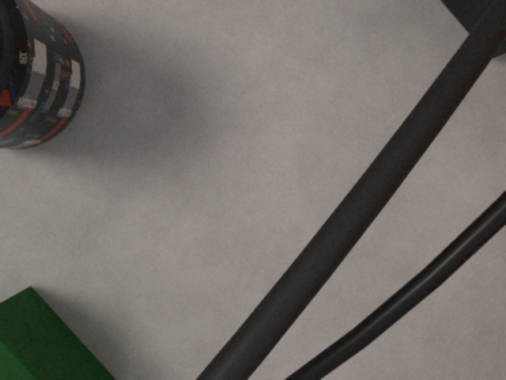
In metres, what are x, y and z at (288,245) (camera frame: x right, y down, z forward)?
(0.022, 0.034, 0.361)

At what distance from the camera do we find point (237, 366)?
155mm

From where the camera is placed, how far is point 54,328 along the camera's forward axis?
346 millimetres

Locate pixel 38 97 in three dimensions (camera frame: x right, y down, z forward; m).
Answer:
(-0.102, -0.044, 0.285)

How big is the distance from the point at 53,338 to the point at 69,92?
0.450ft

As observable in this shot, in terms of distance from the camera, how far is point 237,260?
1.185 feet

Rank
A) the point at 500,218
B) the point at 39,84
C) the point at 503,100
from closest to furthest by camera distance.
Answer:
the point at 500,218
the point at 39,84
the point at 503,100

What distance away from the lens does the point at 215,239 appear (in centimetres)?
36.1

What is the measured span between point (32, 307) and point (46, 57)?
0.476 ft

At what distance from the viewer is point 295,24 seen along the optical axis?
0.35m

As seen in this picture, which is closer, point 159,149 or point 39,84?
point 39,84

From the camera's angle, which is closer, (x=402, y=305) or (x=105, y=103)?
(x=402, y=305)

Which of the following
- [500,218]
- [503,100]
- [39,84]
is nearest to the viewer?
[500,218]

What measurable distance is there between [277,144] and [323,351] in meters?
0.20

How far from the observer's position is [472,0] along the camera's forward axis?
320 millimetres

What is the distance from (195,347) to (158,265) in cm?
5.5

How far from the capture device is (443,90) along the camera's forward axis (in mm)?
179

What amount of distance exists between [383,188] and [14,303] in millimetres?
241

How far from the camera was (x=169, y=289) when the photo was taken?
1.188 feet

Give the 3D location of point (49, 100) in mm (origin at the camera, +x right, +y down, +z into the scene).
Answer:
(-102, -45, 301)

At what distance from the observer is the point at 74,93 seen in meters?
0.33

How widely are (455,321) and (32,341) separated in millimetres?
244
